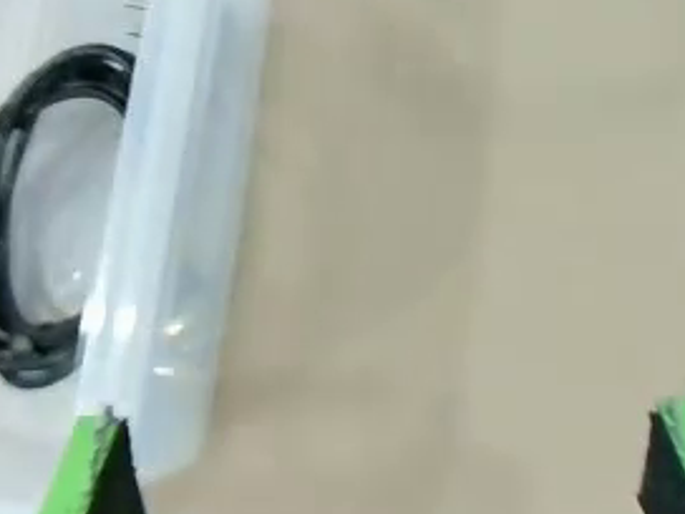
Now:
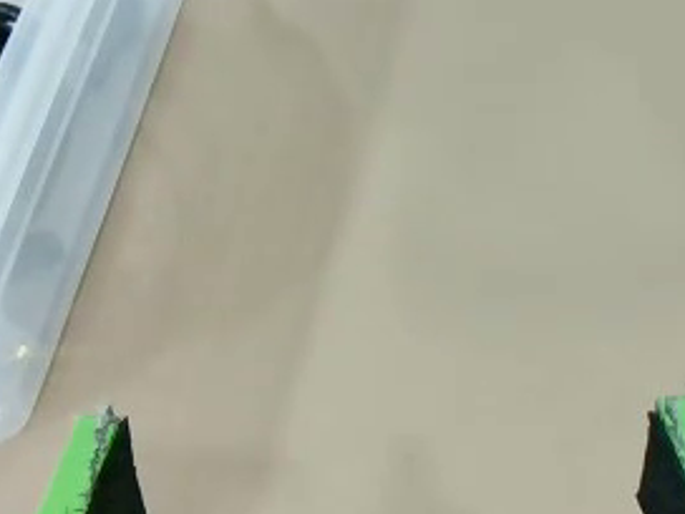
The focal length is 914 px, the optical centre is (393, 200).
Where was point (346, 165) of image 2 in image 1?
[472, 144]
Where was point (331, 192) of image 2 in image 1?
[462, 174]
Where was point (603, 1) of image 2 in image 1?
out of view
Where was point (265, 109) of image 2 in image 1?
[379, 100]
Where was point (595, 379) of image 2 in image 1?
out of view
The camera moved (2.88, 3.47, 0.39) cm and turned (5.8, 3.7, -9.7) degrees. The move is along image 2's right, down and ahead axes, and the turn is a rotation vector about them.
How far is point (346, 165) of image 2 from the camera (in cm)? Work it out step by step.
Match in image 1: (472, 144)
Lens distortion: small
With the camera's turn undone = (472, 144) rotated by (-5.8, -3.7, 9.7) degrees = (413, 245)
Shift in y = 245 - 165 = 80 px
Pixels from centre = 245 - 200 = 45 px
Depth = (focal length * move down - pixels from centre * move ahead) / shift = (914 * 3.47 - 45 * 0.39) / 80 = (3171.58 - 17.55) / 80 = 3154.03 / 80 = 39.4 cm
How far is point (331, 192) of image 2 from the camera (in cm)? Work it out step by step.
Match in image 1: (462, 174)
Lens distortion: small
With the camera's turn undone = (462, 174) rotated by (-5.8, -3.7, 9.7) degrees = (399, 273)
Shift in y = 273 - 192 = 81 px
Pixels from centre = 273 - 200 = 73 px
Depth = (focal length * move down - pixels from centre * move ahead) / shift = (914 * 3.47 - 73 * 0.39) / 81 = (3171.58 - 28.47) / 81 = 3143.11 / 81 = 38.8 cm
